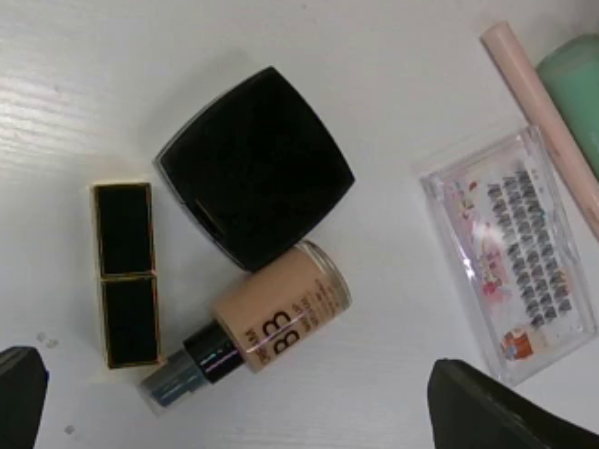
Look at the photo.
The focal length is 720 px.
How much lateral travel brings the tool tip in line with the black square compact at (254, 167)? (in metres)
=> right: 0.002 meters
Give me the range from the camera to the black square compact at (254, 167). (in metres)
=> 0.294 meters
Is the beige bottle positioned less than 0.3 meters from the arm's fingertips? (yes/no)
=> yes
